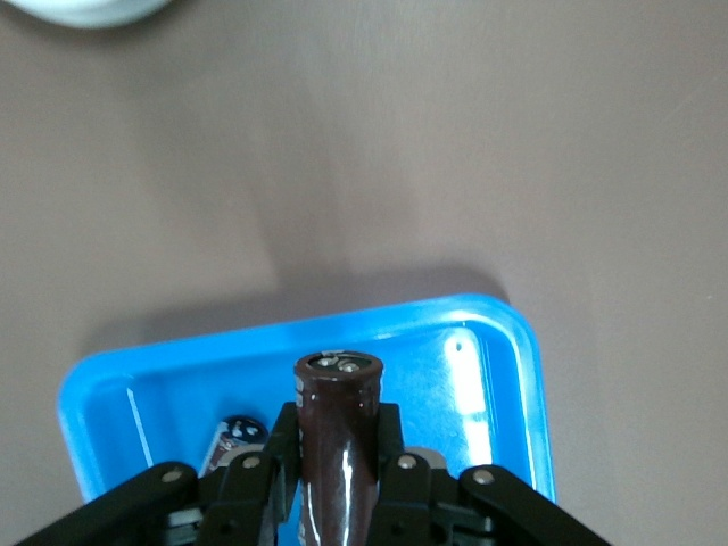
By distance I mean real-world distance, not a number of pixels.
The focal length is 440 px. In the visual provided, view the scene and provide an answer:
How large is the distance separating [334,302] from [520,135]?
0.136 m

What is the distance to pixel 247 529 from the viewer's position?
0.087m

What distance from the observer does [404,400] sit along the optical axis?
25.8cm

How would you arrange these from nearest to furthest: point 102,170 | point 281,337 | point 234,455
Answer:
point 234,455 → point 281,337 → point 102,170

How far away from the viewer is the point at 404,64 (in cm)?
23.1

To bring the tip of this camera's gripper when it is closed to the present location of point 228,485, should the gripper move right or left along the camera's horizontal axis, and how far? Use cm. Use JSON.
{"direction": "left", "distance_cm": 2.5}

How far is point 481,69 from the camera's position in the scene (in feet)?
0.752

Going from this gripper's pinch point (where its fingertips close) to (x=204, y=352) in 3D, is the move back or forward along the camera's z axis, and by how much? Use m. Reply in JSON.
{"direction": "forward", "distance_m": 0.064}

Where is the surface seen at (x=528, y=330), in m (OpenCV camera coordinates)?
(0.080, 0.026, 0.218)

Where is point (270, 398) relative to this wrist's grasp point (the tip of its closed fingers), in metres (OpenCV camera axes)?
(-0.047, 0.009, 0.096)

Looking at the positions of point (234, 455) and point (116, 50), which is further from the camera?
point (116, 50)

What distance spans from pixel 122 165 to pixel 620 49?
27.5 centimetres

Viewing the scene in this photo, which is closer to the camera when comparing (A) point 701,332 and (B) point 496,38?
(B) point 496,38

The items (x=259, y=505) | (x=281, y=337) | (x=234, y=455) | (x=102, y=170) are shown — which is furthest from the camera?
(x=102, y=170)

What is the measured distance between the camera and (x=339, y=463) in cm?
12.9

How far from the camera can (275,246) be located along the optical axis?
25.1 centimetres

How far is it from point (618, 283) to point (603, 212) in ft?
0.136

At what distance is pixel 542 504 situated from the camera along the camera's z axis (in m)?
0.100

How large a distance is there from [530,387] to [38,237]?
0.952 ft

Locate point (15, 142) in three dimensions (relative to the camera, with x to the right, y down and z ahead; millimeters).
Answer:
(-199, -76, 247)

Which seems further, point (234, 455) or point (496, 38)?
point (496, 38)

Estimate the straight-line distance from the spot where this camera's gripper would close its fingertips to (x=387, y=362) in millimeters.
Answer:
93

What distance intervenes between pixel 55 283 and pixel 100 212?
54 mm

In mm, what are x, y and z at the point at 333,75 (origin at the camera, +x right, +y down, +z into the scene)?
(-18, -107, 233)

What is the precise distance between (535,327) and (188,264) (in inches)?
8.00

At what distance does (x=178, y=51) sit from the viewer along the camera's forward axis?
234 mm

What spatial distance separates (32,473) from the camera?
0.285 m
